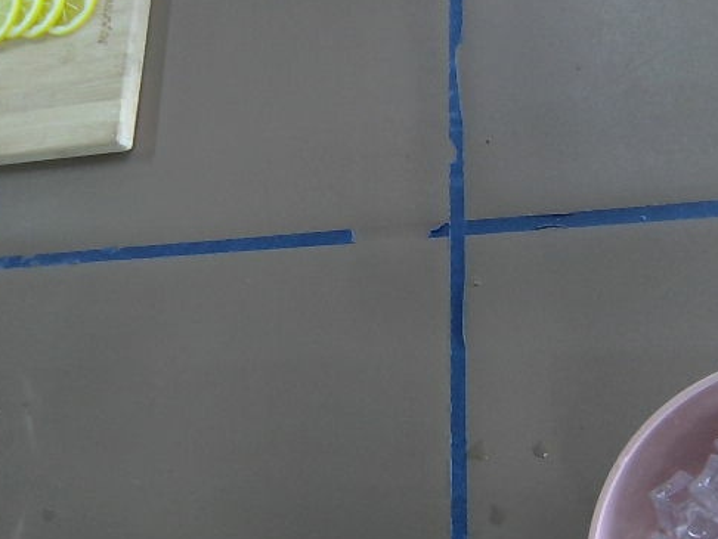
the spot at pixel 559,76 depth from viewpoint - 43.7 centimeters
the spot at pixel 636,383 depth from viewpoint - 38.2 centimeters
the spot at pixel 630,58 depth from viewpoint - 42.3 centimeters
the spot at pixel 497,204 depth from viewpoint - 43.3 centimeters
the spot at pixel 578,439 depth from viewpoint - 38.6 centimeters
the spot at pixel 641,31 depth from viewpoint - 42.4 centimeters
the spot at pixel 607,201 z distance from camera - 40.9 centimeters
